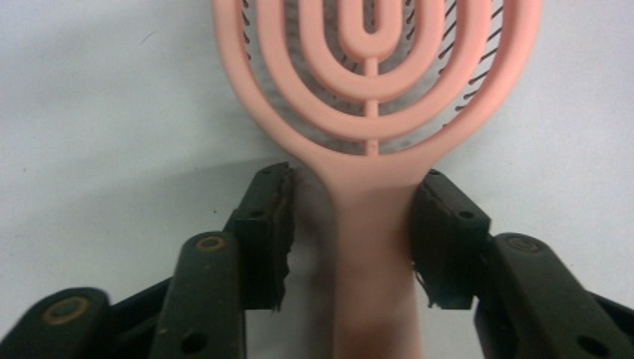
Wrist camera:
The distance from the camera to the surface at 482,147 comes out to 10.8 cm.
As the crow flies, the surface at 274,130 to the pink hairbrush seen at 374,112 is 2.3 cm.
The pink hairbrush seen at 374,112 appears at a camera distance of 7.3 cm.
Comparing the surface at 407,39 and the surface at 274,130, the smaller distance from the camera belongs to the surface at 274,130.
